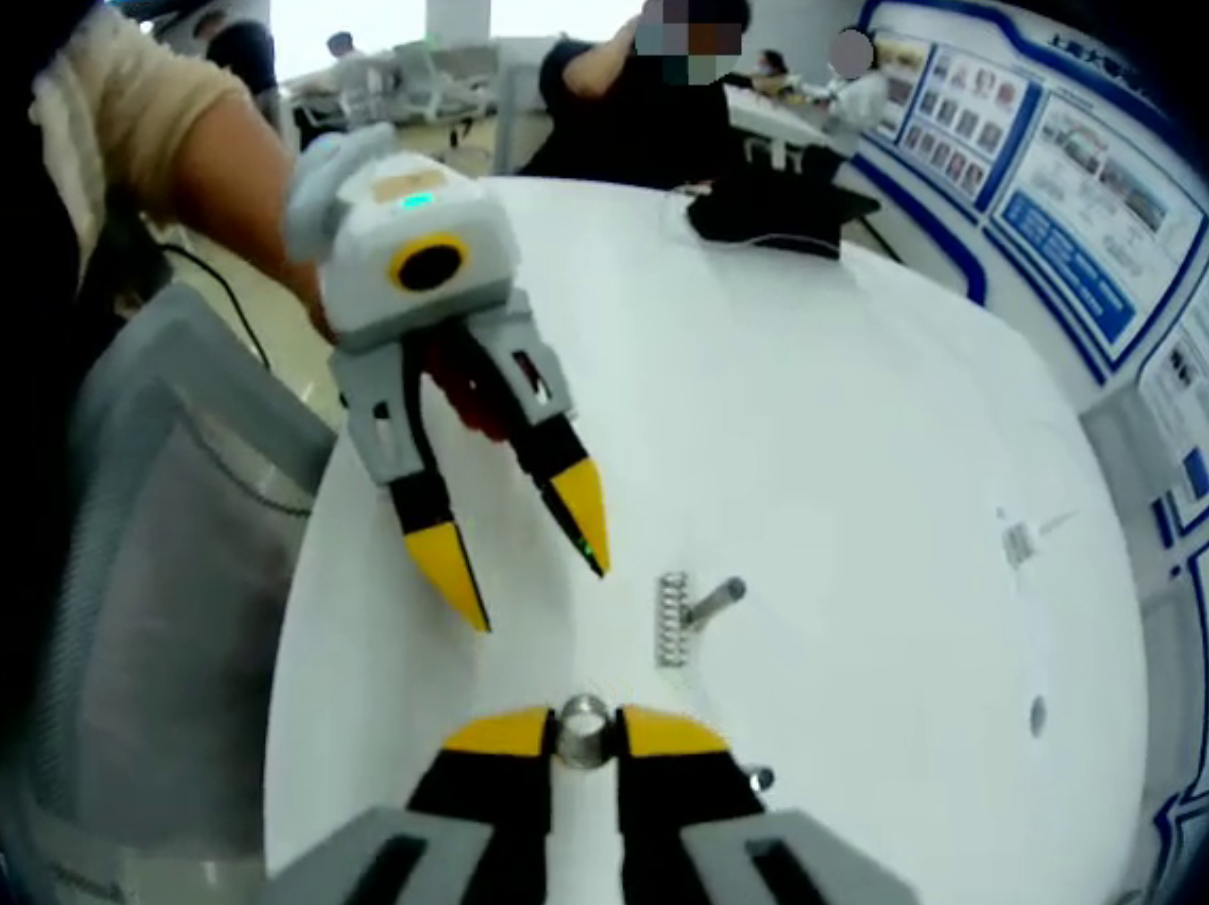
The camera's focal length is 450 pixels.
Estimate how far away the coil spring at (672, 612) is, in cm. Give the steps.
Real size ≈ 5.1 cm
Edges: (672, 572), (672, 666)
Apparent size = 666 - 572 = 94 px
Depth = focal length * real size / apparent size = 450 * 5.1 / 94 = 24.4 cm
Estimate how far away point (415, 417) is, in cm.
17.6
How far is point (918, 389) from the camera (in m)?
0.376
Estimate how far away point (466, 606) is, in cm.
16.7
